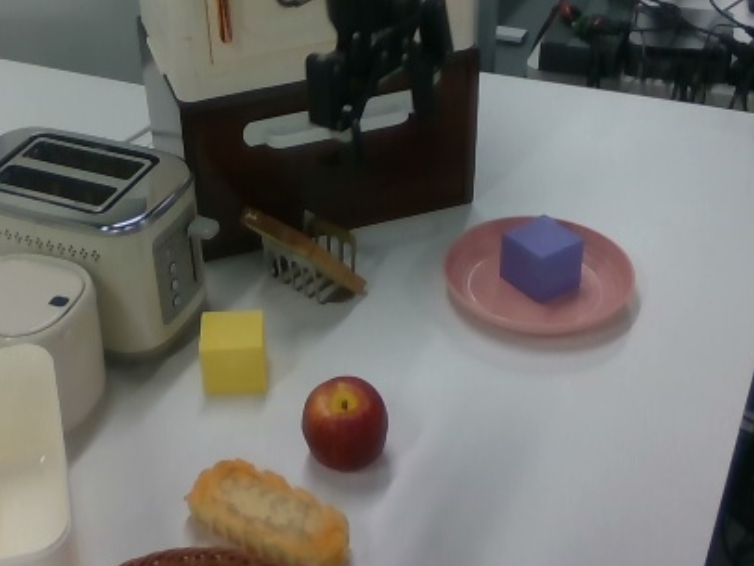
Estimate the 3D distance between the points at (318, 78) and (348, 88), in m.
0.04
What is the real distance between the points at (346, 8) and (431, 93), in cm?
13.8
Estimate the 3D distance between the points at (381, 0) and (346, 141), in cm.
12.2
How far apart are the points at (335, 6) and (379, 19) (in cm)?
3.7
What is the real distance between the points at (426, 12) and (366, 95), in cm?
9.7
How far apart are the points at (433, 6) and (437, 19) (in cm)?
1.2
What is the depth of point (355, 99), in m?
0.90
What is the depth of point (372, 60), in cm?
89.1
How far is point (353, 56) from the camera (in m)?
0.88
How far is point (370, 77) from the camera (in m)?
0.89
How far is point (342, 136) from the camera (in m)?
0.92
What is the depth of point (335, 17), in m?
0.88
